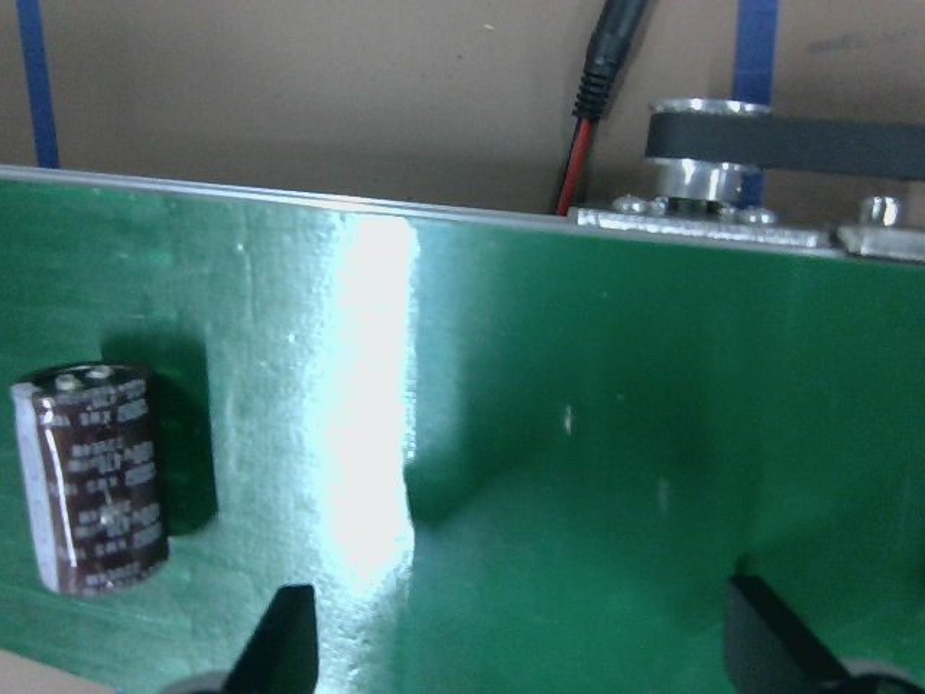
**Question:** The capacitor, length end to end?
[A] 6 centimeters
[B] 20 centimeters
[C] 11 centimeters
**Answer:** [A]

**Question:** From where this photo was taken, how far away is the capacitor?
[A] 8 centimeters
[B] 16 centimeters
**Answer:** [B]

